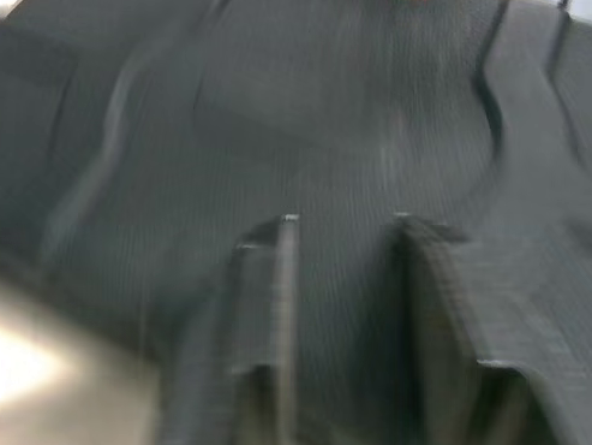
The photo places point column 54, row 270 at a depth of 105 millimeters.
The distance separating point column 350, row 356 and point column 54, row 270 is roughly 67 millimeters.
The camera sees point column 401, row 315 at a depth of 90 millimeters.
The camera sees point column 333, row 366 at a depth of 86 millimeters.
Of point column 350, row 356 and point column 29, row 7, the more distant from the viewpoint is point column 29, row 7.
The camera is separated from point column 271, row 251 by 90 millimeters.
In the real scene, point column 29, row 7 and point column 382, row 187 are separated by 125 millimeters, point to point.
